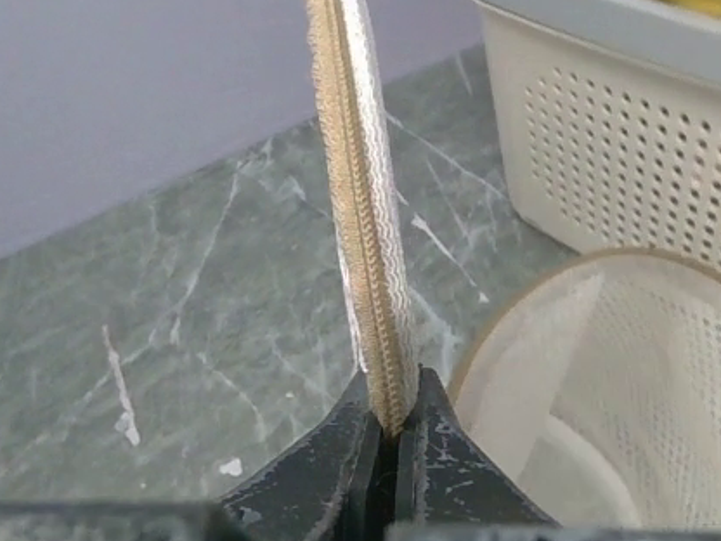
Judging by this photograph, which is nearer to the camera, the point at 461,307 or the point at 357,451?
the point at 357,451

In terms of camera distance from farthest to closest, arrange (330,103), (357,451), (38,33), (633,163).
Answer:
(38,33) > (633,163) > (330,103) > (357,451)

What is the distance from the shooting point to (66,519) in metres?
0.035

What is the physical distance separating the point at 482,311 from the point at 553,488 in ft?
0.593

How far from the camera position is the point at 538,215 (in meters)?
0.471

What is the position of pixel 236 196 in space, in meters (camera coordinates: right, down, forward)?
(-0.093, -0.056, 0.587)

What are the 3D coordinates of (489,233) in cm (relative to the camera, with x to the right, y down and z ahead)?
(8.8, -2.5, 50.4)

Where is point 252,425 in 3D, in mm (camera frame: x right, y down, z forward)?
(-62, 91, 444)

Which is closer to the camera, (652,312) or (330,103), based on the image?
(330,103)

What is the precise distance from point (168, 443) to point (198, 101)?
27.4 centimetres

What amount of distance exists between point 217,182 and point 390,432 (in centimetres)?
51.6

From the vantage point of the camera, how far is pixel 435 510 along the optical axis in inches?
3.06

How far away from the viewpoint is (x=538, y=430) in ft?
0.983

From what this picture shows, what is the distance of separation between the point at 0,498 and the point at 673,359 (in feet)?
1.259

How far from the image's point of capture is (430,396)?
0.121 meters

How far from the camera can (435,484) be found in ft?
0.282

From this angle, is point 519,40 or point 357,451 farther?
point 519,40

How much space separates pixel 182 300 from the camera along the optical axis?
1.723 feet

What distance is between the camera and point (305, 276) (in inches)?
20.26

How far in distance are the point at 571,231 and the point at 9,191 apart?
0.408 meters

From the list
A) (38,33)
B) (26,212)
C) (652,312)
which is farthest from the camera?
(26,212)

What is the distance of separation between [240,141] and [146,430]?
265 millimetres

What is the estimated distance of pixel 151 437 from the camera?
454 millimetres
